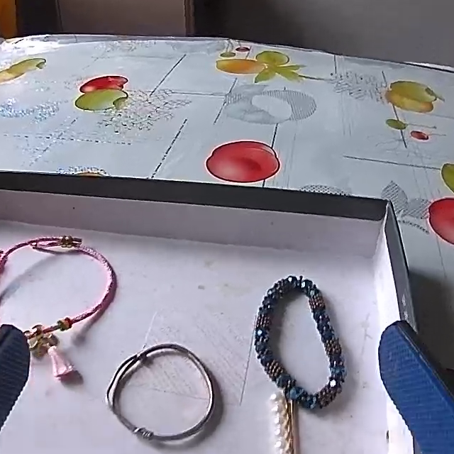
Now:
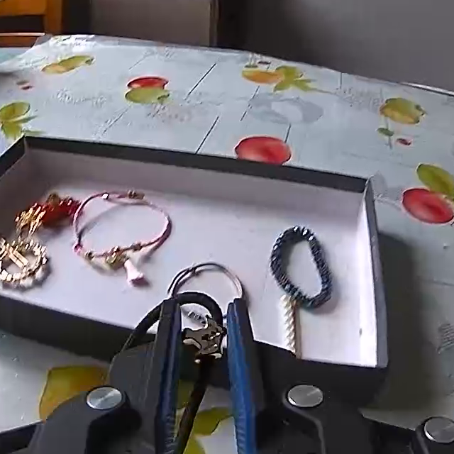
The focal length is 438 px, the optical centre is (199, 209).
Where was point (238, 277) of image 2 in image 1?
[207, 366]
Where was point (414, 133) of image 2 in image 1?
[430, 124]
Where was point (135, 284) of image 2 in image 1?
[63, 380]
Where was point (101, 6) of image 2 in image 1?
[66, 3]
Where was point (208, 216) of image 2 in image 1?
[168, 265]
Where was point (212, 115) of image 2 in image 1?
[178, 118]
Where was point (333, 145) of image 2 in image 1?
[333, 146]
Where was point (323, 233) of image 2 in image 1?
[329, 283]
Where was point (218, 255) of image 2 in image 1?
[181, 329]
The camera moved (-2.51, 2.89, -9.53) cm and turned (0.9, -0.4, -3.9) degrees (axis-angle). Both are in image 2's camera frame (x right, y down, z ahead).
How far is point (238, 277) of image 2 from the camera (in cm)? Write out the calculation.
Match in image 1: (207, 366)
Lens distortion: too large to triangulate
Depth by eye ~ 28.4 cm
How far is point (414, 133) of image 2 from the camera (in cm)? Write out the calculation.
Match in image 1: (430, 124)
Lens distortion: too large to triangulate
Depth by eye ~ 46.7 cm
